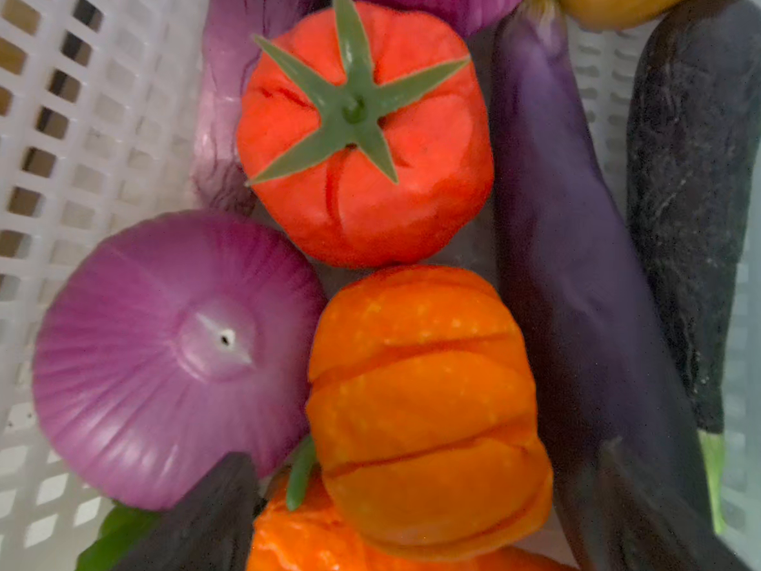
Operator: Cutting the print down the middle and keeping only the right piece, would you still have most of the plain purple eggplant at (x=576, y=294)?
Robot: Yes
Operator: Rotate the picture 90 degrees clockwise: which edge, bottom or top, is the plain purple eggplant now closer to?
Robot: Bottom
